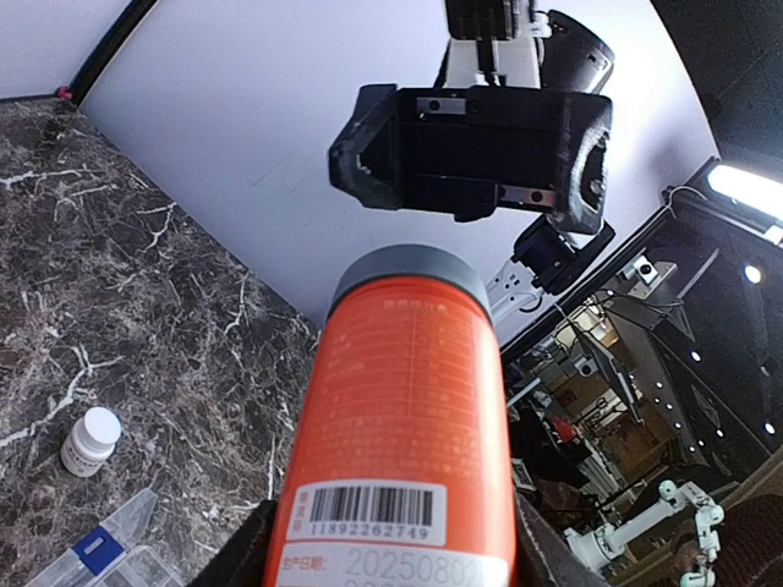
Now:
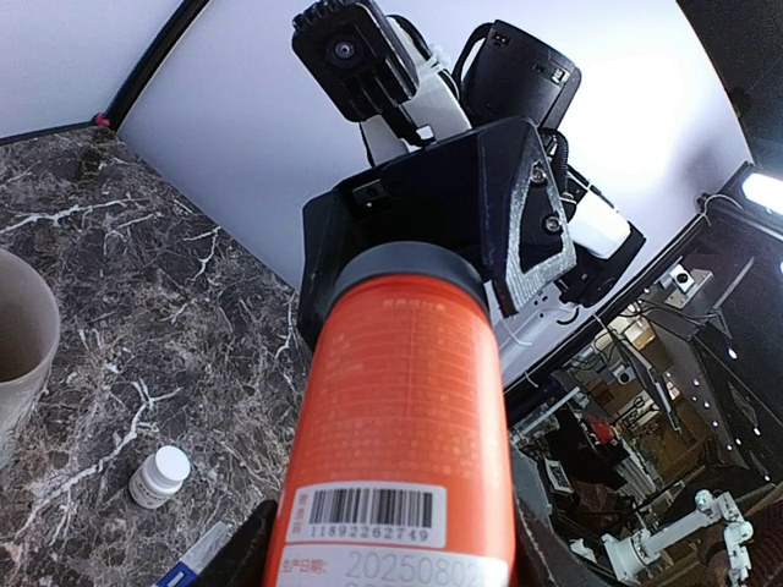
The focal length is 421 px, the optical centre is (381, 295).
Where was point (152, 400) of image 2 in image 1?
[91, 366]
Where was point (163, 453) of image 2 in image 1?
[92, 414]
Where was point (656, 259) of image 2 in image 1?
[619, 250]
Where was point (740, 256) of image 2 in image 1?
[705, 247]
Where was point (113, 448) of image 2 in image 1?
[47, 412]
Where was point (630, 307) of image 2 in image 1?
[592, 296]
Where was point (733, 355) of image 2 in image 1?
[696, 357]
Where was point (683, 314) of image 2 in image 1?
[646, 303]
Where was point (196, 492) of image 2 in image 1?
[132, 463]
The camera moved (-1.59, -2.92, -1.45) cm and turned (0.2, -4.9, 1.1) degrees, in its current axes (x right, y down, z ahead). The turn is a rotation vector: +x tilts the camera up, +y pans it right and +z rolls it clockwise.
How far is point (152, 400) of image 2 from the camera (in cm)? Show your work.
Match in image 1: (91, 366)
Lens distortion: too large to triangulate
Depth ~ 35.1 cm
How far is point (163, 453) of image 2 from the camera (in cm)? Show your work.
Match in image 1: (92, 414)
Lens distortion: too large to triangulate
Depth ~ 26.2 cm
